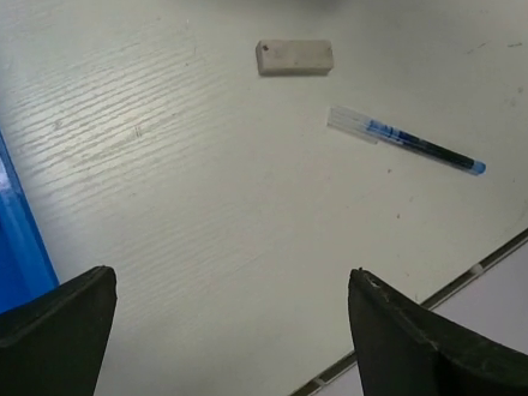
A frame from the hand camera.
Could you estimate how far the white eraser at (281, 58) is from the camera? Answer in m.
0.323 m.
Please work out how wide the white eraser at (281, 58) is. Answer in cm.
2.3 cm.
